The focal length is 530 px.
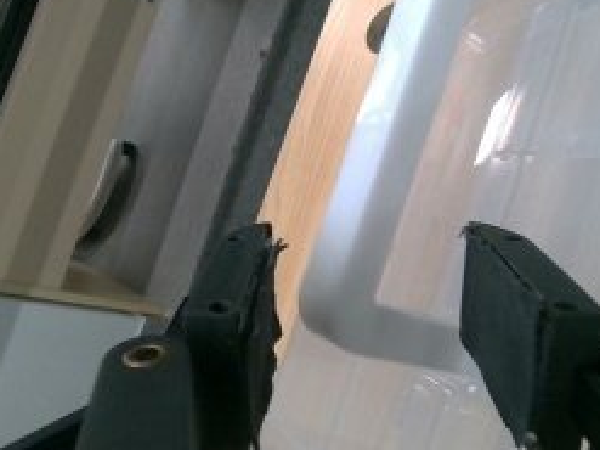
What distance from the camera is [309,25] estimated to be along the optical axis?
1.484 meters

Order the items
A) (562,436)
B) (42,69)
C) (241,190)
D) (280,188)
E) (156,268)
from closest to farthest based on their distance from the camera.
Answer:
1. (562,436)
2. (280,188)
3. (42,69)
4. (241,190)
5. (156,268)

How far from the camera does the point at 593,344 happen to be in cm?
7.0

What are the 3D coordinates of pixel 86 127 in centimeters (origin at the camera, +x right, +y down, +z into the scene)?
(-53.4, -24.3, 133.9)

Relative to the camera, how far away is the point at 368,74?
0.468 metres

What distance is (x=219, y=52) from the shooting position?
1741mm

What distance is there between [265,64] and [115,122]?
469mm

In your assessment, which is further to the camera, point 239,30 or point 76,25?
point 239,30

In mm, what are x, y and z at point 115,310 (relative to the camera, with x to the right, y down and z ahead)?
(-504, 233, 1453)

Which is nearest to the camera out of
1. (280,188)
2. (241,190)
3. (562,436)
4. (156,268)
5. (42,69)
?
(562,436)

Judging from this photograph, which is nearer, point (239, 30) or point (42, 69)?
point (42, 69)

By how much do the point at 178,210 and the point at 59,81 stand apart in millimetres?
526

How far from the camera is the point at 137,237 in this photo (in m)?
1.788

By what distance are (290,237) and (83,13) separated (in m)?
1.095

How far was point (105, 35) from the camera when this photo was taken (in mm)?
1337

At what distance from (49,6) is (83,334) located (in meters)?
0.810

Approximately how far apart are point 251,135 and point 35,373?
84.5 cm

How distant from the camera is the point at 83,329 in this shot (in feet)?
4.588

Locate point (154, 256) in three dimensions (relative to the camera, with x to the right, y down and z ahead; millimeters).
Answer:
(-462, 101, 1691)

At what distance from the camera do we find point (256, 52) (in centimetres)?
161.1

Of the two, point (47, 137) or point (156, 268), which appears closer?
point (47, 137)

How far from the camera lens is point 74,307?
1.375m

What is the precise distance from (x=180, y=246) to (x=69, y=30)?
65.6 cm
